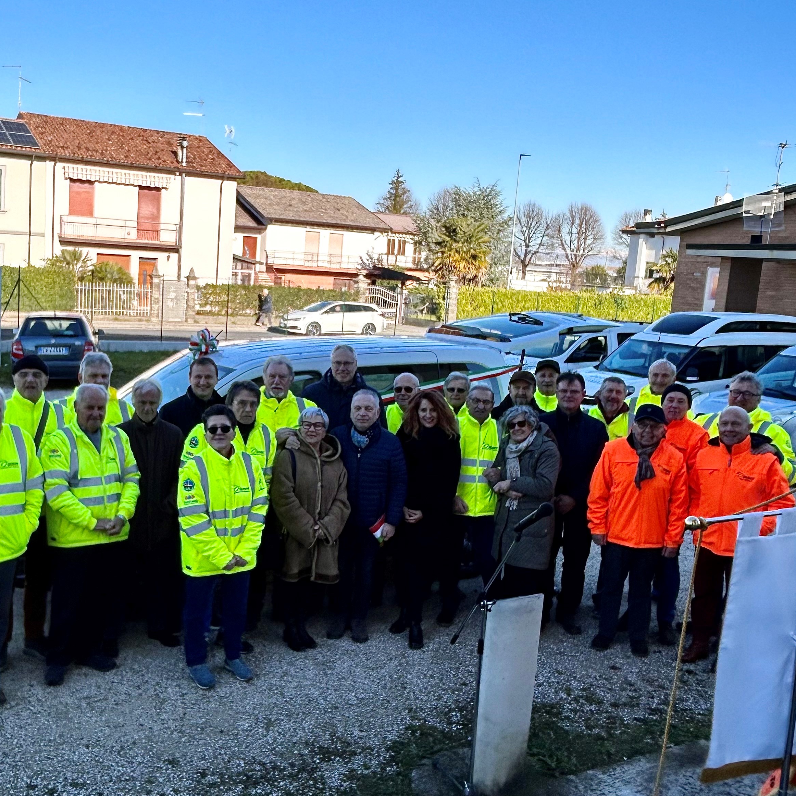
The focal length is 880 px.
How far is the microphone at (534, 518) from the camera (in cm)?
453.9
